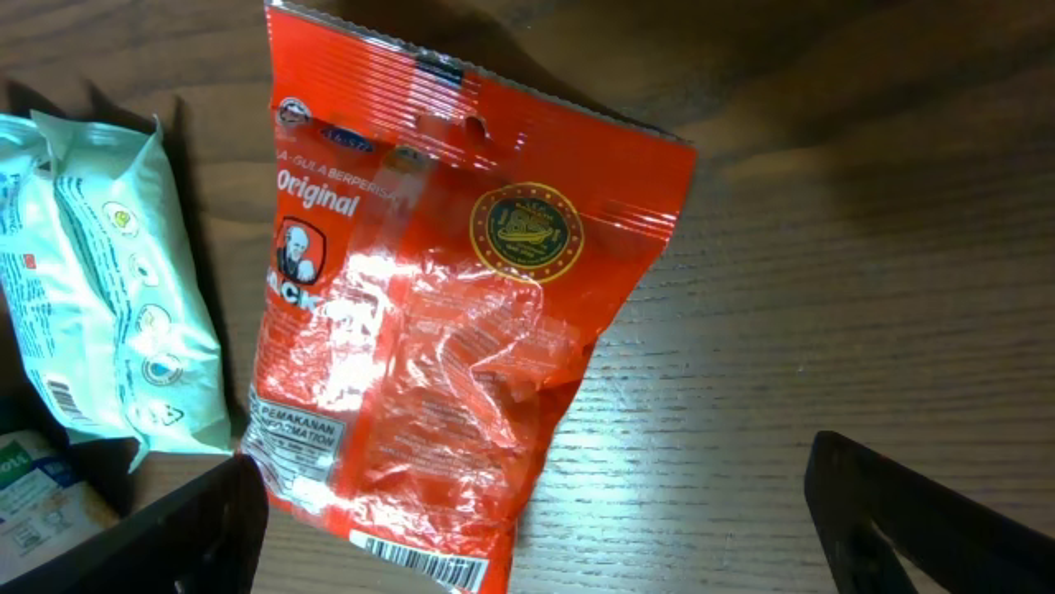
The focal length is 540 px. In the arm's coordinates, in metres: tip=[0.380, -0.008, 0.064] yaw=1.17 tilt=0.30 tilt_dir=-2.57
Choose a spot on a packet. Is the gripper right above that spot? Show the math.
Packet: pixel (119, 347)
Going straight down, the gripper lands at: (573, 369)
Offset right in the image ≈ -0.164 m
Offset up in the image ≈ -0.011 m (as if seen from straight overhead; perspective puts the point's pixel above the landing spot)
Image right, in the arm's axes = (cos(yaw), sin(yaw)) = (cos(1.17), sin(1.17)) = (0.390, 0.921)
Image up, in the arm's axes = (-sin(yaw), cos(yaw)) = (-0.921, 0.390)
Move = offset right · image right + offset up · image up = -0.164 · (0.390, 0.921) + (-0.011) · (-0.921, 0.390) = (-0.054, -0.155) m
Target = tip + move = (0.380, -0.008) + (-0.054, -0.155) = (0.326, -0.163) m
Length of the move = √((-0.054)² + (-0.155)²) = 0.164 m
Lined up (within 0.02 m)? 0.164 ≥ 0.02, so no
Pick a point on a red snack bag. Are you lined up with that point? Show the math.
Red snack bag: pixel (482, 203)
Going straight down, the gripper lands at: (573, 369)
Offset right in the image ≈ -0.024 m
Offset up in the image ≈ 0.045 m
Image right, in the arm's axes = (cos(yaw), sin(yaw)) = (cos(1.17), sin(1.17)) = (0.390, 0.921)
Image up, in the arm's axes = (-sin(yaw), cos(yaw)) = (-0.921, 0.390)
Move = offset right · image right + offset up · image up = -0.024 · (0.390, 0.921) + 0.045 · (-0.921, 0.390) = (-0.051, -0.005) m
Target = tip + move = (0.380, -0.008) + (-0.051, -0.005) = (0.329, -0.013) m
Length of the move = √((-0.051)² + (-0.005)²) = 0.051 m
Lined up (within 0.02 m)? 0.051 ≥ 0.02, so no
